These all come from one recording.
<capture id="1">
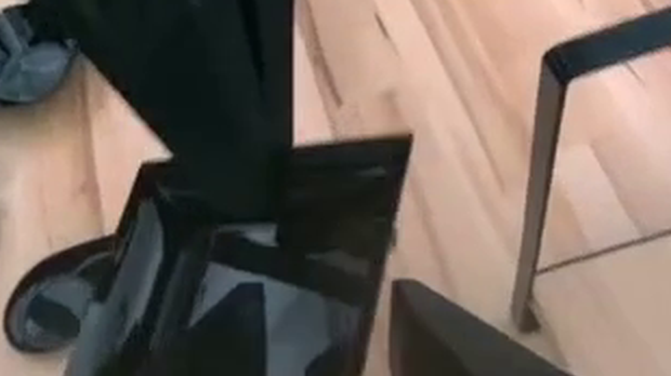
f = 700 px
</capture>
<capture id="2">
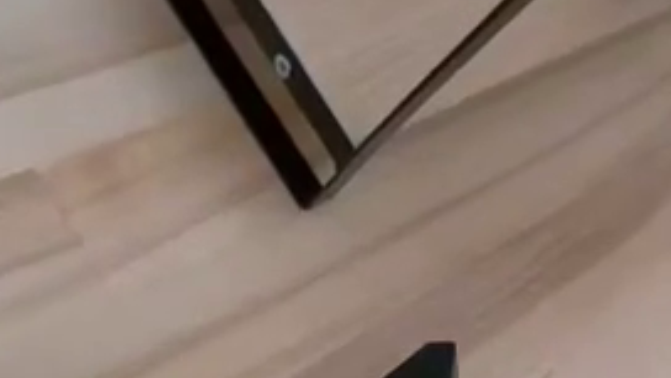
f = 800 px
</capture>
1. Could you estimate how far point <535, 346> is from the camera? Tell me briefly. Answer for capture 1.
Measured from the camera, point <535, 346> is 315 millimetres away.
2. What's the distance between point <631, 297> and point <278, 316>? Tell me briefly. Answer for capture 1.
Straight-line distance, point <631, 297> to point <278, 316>: 206 millimetres.
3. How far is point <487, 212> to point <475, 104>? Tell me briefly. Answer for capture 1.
The Euclidean distance from point <487, 212> to point <475, 104> measures 66 millimetres.
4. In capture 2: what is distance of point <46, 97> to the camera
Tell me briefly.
Point <46, 97> is at a depth of 265 millimetres.
